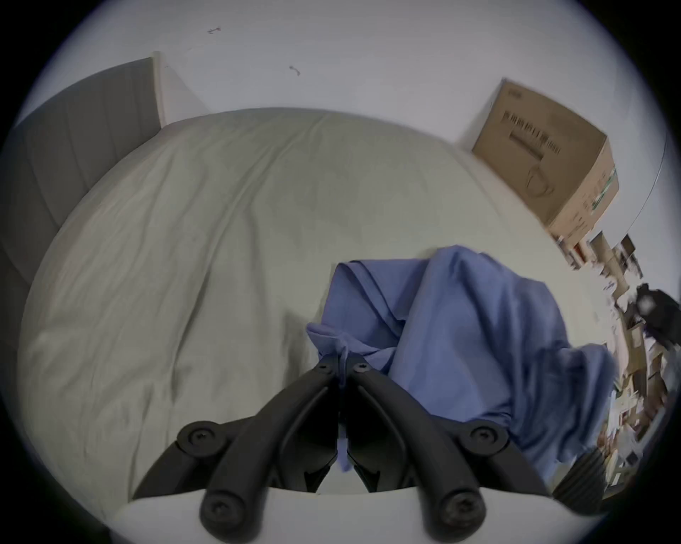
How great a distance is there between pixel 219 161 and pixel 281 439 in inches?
14.63

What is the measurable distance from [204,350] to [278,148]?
35.6cm

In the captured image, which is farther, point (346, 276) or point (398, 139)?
point (398, 139)

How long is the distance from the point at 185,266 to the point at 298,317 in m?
0.117

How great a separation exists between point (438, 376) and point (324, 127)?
2.004ft

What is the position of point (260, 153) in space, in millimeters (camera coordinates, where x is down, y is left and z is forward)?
(-210, 141, 298)

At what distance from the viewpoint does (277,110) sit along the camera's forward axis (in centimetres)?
55.2

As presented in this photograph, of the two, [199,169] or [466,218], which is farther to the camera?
[466,218]

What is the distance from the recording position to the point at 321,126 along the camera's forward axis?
1.573 ft

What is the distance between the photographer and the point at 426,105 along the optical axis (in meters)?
0.648

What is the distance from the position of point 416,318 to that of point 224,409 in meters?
0.161

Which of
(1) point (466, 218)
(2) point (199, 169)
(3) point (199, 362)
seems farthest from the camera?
(1) point (466, 218)

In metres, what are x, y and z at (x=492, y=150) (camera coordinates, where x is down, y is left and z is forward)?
(-0.603, -0.744, 0.686)

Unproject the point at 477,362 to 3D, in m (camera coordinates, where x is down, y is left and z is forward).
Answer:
(0.088, -0.134, 0.156)

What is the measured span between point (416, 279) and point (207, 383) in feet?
0.657

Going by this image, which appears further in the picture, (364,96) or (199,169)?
(364,96)

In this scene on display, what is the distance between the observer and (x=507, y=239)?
0.357 m

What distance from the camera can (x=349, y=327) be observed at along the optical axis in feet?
0.523

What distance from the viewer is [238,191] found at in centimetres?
22.5

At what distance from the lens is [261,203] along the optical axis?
0.220 meters

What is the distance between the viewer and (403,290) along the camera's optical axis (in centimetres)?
18.2

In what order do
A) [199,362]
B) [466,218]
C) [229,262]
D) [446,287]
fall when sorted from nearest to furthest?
[199,362], [229,262], [446,287], [466,218]

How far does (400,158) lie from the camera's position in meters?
0.445
